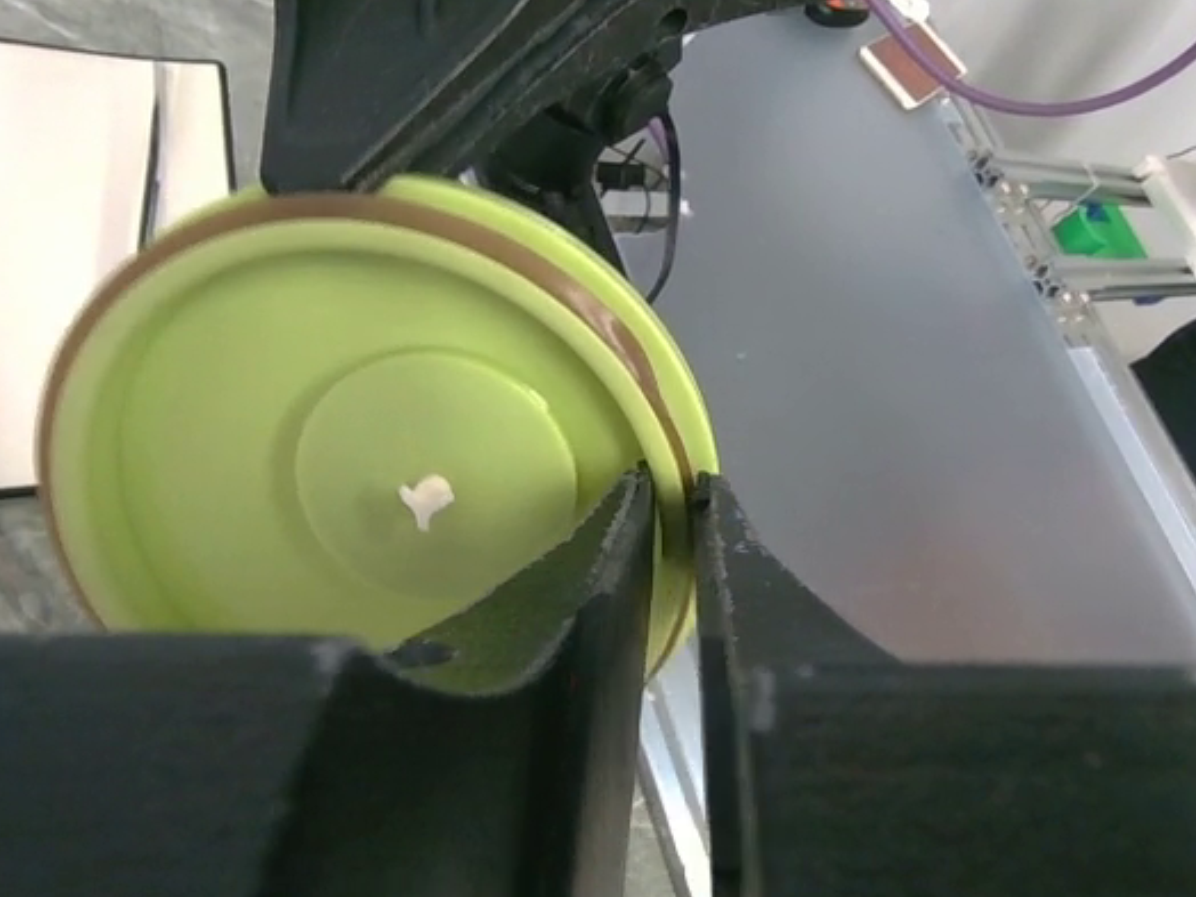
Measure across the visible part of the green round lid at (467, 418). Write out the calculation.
True span ≈ 10.6 cm
Opposite edges: (48, 386), (710, 437)
Apparent span = √((710 - 48)² + (437 - 386)²) = 664 px
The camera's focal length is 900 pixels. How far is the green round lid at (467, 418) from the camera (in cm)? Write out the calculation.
Depth = focal length × true span / apparent span = 900 × 10.6 / 664 = 14.4 cm
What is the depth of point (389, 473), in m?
0.149
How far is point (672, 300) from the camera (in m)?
0.544
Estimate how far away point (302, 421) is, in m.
0.147
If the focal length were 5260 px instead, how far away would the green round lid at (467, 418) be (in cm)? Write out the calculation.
Depth = focal length × true span / apparent span = 5260 × 10.6 / 664 = 84.0 cm
